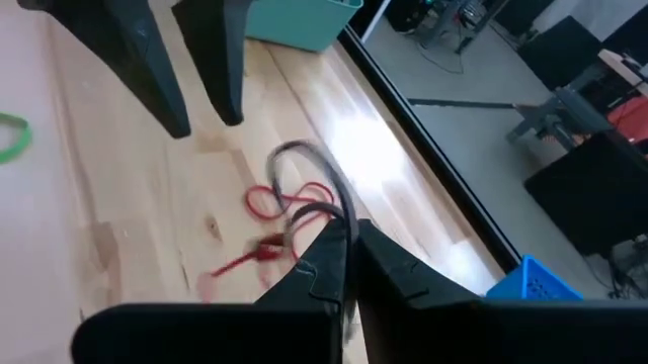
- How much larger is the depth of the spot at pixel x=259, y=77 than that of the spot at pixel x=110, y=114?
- 109 millimeters
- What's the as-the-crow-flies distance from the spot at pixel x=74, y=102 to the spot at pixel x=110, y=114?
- 25 millimeters
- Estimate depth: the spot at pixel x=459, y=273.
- 321 millimeters
